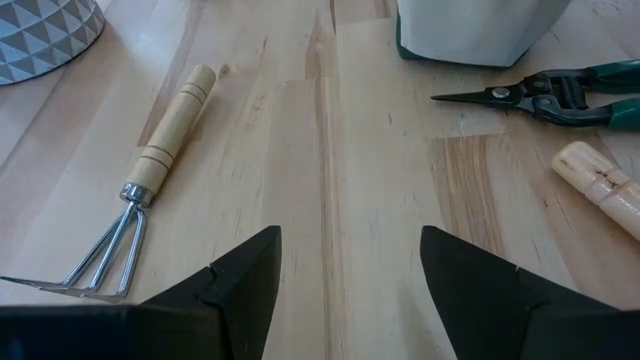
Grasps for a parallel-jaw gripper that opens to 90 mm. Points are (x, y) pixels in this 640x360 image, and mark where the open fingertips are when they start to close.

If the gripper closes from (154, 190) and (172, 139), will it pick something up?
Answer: No

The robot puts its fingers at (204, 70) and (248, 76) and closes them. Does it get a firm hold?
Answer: No

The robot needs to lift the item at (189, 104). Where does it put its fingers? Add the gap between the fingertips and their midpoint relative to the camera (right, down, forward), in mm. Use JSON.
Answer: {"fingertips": [[145, 143], [201, 153]], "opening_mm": 41, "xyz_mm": [-90, -21, 194]}

